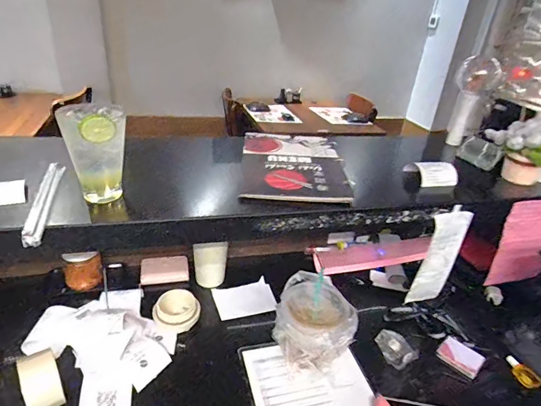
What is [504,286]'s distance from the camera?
2.848ft

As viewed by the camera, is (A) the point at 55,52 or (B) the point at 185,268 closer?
(B) the point at 185,268

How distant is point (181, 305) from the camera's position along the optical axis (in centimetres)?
77.0

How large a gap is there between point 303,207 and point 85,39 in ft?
7.776

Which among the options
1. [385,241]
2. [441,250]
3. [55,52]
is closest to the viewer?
[441,250]

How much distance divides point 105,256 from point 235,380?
43.6 centimetres

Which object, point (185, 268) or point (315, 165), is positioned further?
point (185, 268)

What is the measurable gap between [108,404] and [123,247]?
0.386 m

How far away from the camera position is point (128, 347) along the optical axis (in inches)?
27.00

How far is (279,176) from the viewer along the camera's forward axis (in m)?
0.683

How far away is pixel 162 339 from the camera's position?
738 mm

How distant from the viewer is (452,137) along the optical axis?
3.273 feet

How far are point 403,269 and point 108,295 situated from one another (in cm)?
70.0

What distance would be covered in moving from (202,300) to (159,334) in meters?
0.132

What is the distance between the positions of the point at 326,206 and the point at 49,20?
2476 millimetres

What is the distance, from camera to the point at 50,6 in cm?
228.6

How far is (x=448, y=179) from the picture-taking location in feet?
2.406

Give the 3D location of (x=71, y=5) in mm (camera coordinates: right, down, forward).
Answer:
(-1202, -1191, 2286)

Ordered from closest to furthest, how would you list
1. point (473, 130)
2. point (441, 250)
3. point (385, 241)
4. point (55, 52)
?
point (441, 250) → point (473, 130) → point (385, 241) → point (55, 52)

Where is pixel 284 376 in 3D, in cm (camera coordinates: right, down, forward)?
(2.6, 31.7, 69.4)

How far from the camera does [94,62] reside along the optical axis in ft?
8.008

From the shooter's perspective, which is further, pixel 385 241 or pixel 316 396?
pixel 385 241

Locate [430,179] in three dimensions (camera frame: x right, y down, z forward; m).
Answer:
(0.312, -0.045, 0.739)
